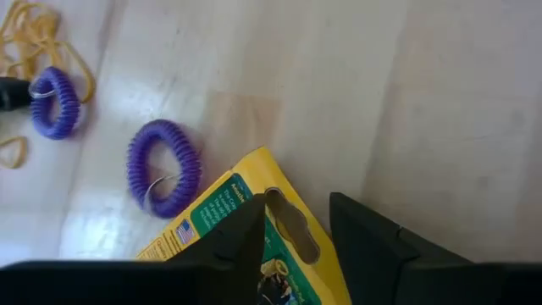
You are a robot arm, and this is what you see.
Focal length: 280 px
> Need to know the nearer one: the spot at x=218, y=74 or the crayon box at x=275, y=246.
The crayon box at x=275, y=246.
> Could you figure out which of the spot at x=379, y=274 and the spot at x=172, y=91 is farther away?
The spot at x=172, y=91.
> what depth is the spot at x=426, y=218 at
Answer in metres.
Around 0.095m.
